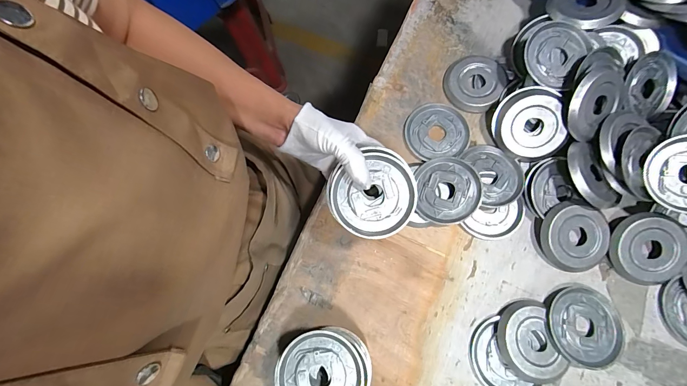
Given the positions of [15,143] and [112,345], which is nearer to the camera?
[15,143]

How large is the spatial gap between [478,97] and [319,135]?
0.814ft

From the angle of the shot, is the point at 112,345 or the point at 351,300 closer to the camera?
the point at 112,345

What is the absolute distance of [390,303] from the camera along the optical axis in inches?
15.43

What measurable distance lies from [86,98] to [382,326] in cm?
35.2

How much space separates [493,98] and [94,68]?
42.9 cm

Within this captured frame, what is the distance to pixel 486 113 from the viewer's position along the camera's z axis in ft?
1.438

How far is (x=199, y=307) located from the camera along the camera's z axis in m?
0.271

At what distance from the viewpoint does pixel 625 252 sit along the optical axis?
389 mm

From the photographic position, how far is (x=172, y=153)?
0.224m

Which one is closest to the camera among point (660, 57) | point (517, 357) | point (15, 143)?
point (15, 143)

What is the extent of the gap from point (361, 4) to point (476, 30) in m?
0.982

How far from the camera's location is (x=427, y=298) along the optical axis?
0.390 meters

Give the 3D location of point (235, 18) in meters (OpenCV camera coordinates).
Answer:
(-0.308, -0.499, 0.922)

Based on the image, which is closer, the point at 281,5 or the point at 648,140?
the point at 648,140

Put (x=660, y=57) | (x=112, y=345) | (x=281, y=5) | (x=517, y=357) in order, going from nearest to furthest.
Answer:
1. (x=112, y=345)
2. (x=517, y=357)
3. (x=660, y=57)
4. (x=281, y=5)

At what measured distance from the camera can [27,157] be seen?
0.490 ft

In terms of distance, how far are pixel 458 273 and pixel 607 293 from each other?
0.175 m

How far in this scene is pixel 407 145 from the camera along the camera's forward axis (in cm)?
43.6

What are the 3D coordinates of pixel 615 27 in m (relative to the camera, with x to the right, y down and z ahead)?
(0.342, -0.208, 0.407)

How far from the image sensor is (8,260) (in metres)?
0.138

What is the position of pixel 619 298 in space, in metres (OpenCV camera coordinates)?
(0.330, 0.126, 0.387)

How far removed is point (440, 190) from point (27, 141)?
376 millimetres
